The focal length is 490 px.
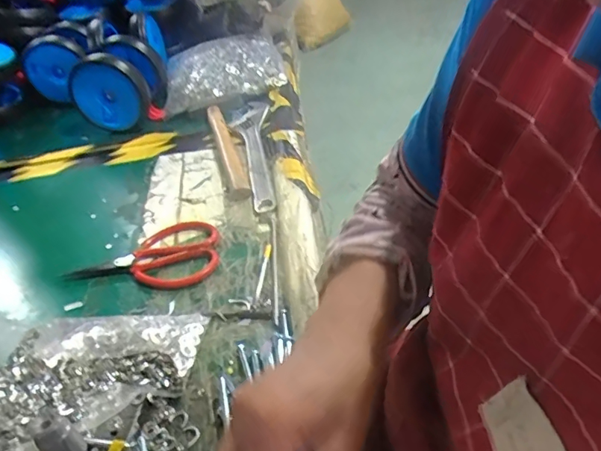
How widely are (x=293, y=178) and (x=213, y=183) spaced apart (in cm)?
12.4

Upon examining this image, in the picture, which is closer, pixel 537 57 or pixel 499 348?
pixel 537 57

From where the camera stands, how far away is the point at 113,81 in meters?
0.81

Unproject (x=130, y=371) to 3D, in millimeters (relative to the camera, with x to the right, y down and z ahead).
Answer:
(-158, 136, 459)

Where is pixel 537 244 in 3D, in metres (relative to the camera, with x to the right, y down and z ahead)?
(0.105, 0.008, 0.220)

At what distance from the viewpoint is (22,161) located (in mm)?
834

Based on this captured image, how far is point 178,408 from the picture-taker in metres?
0.44

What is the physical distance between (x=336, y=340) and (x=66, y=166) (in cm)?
70.5

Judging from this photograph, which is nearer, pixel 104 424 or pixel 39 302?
pixel 104 424

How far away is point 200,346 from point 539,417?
12.98 inches

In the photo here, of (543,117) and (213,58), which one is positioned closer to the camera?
(543,117)

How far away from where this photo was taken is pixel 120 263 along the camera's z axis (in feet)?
1.98

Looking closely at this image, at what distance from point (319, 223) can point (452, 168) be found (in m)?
0.35

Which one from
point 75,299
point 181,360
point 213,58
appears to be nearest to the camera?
point 181,360

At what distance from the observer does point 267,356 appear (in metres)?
0.46

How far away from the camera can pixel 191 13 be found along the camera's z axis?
1.03m

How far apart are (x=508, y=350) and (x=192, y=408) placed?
29.6 cm

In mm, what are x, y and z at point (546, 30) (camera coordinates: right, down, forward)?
(111, -88, 222)

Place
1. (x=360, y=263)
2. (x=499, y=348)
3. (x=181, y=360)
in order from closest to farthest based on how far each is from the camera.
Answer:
(x=499, y=348) → (x=360, y=263) → (x=181, y=360)

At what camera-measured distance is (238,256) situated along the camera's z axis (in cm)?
58.5

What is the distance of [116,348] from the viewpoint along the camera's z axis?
479mm

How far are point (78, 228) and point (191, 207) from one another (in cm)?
15.4

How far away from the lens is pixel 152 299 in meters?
0.55
